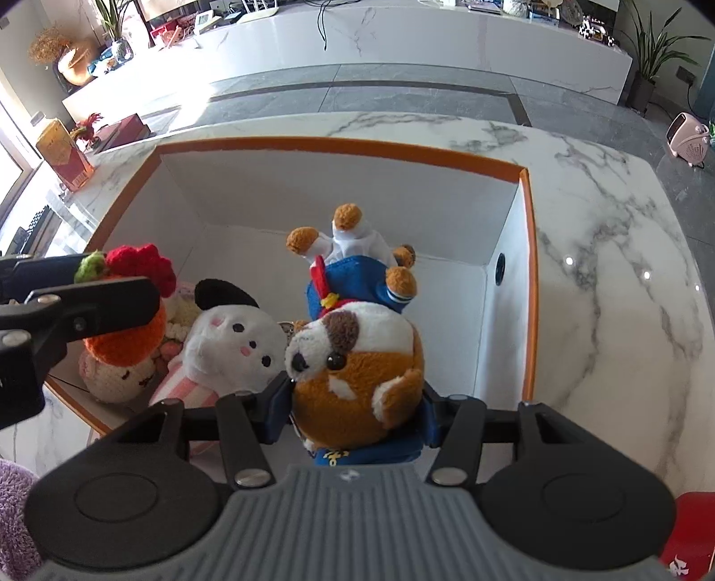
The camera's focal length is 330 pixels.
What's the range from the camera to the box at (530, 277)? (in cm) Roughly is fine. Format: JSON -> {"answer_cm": 15}
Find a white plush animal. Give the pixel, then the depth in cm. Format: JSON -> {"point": [237, 344], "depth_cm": 19}
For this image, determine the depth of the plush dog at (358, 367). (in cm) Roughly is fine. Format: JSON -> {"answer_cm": 11}
